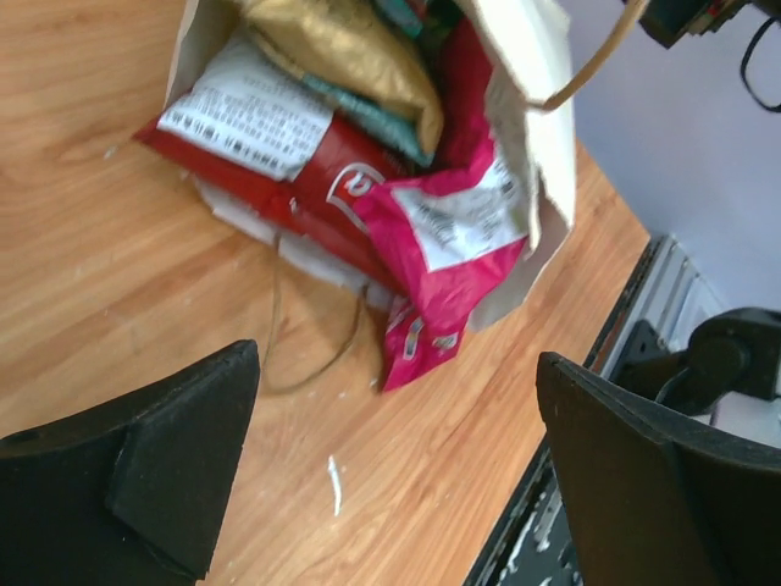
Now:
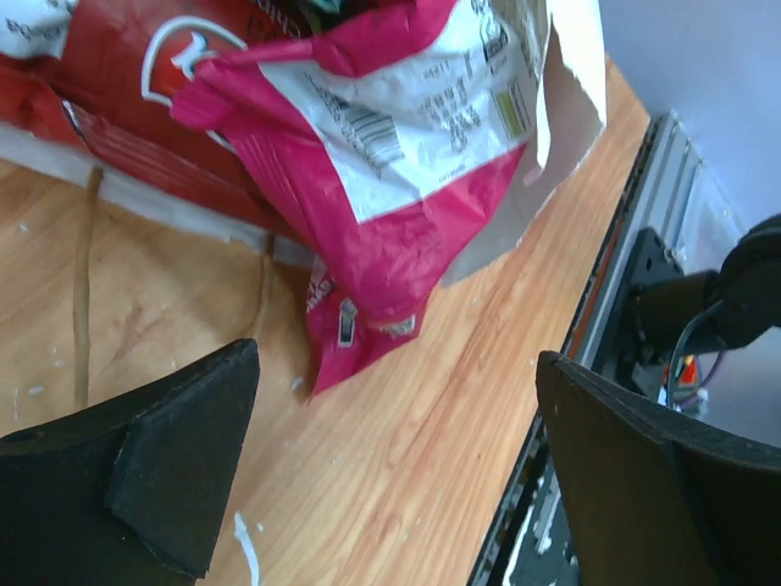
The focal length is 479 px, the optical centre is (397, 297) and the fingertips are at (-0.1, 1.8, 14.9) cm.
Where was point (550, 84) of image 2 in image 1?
[540, 205]
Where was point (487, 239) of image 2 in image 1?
[504, 293]
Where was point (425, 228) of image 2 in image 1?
[466, 278]
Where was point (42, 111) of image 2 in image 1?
[273, 203]
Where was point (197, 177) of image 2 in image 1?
[342, 243]
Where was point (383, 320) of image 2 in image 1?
[438, 333]
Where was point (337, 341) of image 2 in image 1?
[403, 355]
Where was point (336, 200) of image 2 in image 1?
[417, 259]
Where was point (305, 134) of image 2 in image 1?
[406, 223]
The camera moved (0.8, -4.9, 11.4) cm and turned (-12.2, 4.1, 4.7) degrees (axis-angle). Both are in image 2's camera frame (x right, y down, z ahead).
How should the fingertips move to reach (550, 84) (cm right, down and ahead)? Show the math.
Match in image 1: (540, 205)
Lens distortion: small
Corrected for the turn = (540, 205) rotated by (12.2, -4.1, -4.7) degrees = (499, 85)
Parallax in x = 499 - 550 = -51 px
Pixels from centre = 499 - 397 = 102 px
Depth = (focal length * move right - pixels from centre * move ahead) / parallax = (479 * 0.8 - 102 * 11.4) / (-51) = (383.2 - 1162.8) / (-51) = -779.6 / (-51) = 15.3 cm
Right of the camera = (x - centre x) * depth / focal length = (550 - 397) * 15.3 / 479 = 4.9 cm
Down from the camera = (y - centre y) * depth / focal length = (84 - 297) * 15.3 / 479 = -6.8 cm
From the fingertips = (right, down, depth) - fingertips = (4.9, -6.8, 15.3) - (-0.1, 1.8, 14.9) = (5.0, -8.6, 0.4) cm
Between the fingers? no
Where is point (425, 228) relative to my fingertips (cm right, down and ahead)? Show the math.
Match in image 1: (466, 278)
Lens distortion: small
Corrected for the turn = (466, 278) rotated by (12.2, -4.1, -4.7) degrees = (427, 170)
Parallax in y = 170 - 228 = -58 px
Pixels from centre = 170 - 297 = -127 px
Depth = (focal length * move down - pixels from centre * move ahead) / parallax = (479 * (-4.9) - (-127) * 11.4) / (-58) = (-2347.1 - (-1447.8)) / (-58) = -899.3 / (-58) = 15.5 cm
Right of the camera = (x - centre x) * depth / focal length = (425 - 397) * 15.5 / 479 = 0.9 cm
Down from the camera = (y - centre y) * depth / focal length = (228 - 297) * 15.5 / 479 = -2.2 cm
From the fingertips = (right, down, depth) - fingertips = (0.9, -2.2, 15.5) - (-0.1, 1.8, 14.9) = (1.0, -4.0, 0.6) cm
Between the fingers? no
